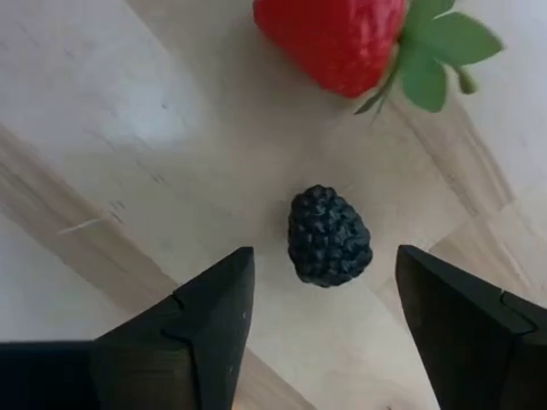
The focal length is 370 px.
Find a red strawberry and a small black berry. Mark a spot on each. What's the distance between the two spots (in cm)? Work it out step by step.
Red strawberry: pixel (335, 40), depth ≈ 7.5 cm
Small black berry: pixel (329, 238), depth ≈ 9.7 cm
Offset across the image ≈ 4.2 cm
Depth offset = 9.7 − 7.5 = 2.2 cm
Distance = √(offset across the image² + depth offset²) = √(4.2² + 2.2²) = 4.7 cm
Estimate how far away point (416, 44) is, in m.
0.08
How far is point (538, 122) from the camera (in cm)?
11.5
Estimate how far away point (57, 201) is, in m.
0.10
